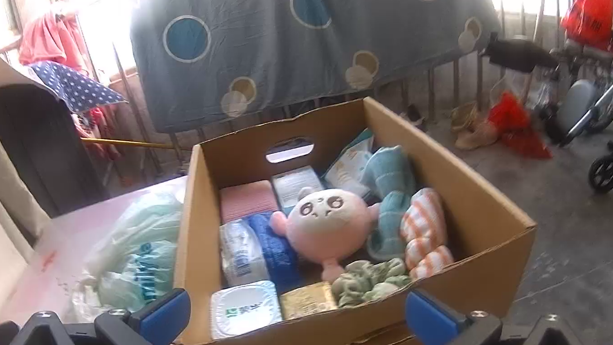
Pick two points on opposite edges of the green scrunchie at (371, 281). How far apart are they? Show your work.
Real span ≈ 7.8 cm
Edges: (331, 290), (405, 270)
Apparent span = sqrt((405 - 331)^2 + (290 - 270)^2) = 77 px
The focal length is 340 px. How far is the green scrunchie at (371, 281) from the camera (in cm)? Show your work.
Depth = focal length * real span / apparent span = 340 * 7.8 / 77 = 34.4 cm
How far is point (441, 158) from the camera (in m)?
0.33
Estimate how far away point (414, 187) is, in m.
0.40
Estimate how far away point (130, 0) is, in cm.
114.7
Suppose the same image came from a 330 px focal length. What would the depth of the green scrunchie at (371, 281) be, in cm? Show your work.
Depth = focal length * real span / apparent span = 330 * 7.8 / 77 = 33.4 cm
